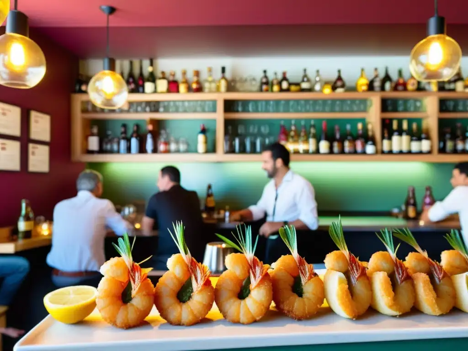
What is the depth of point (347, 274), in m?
1.112
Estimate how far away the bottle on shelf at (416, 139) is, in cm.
400.4
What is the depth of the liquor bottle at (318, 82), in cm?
423.8
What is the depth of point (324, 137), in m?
4.113
